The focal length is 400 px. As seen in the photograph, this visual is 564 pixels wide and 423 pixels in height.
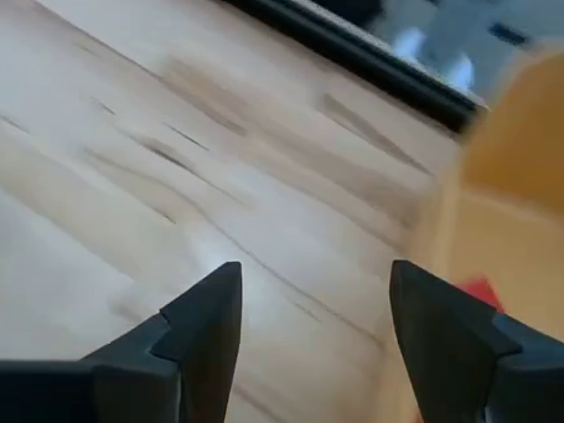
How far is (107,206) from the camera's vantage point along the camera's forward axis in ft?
0.853

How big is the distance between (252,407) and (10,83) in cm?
27.9

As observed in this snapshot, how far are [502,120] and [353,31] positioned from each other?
14.8 cm

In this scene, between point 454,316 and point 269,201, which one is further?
point 269,201

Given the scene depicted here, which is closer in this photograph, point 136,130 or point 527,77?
point 527,77

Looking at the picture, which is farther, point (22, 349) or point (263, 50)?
point (263, 50)

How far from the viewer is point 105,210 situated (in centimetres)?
25.9

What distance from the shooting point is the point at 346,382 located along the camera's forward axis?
0.780 ft

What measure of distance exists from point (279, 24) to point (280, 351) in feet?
0.831

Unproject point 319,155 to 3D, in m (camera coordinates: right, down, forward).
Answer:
(0.027, -0.041, 0.293)

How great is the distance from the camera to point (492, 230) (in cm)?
28.4

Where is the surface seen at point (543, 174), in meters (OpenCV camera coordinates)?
(0.170, -0.024, 0.262)

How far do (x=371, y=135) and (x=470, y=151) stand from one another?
0.081m

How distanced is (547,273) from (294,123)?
205mm

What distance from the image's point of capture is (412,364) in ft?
0.294

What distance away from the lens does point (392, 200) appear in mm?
286

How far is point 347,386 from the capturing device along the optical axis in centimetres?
23.7

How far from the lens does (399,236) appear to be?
0.277 m

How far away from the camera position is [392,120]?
0.312 m

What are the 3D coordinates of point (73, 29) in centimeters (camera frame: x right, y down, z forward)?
(-16.4, -14.3, 30.9)

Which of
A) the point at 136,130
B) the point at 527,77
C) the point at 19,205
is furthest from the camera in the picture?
the point at 136,130

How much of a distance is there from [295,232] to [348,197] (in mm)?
47

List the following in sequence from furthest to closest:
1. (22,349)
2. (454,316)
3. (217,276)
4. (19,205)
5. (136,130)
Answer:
(136,130)
(19,205)
(22,349)
(217,276)
(454,316)
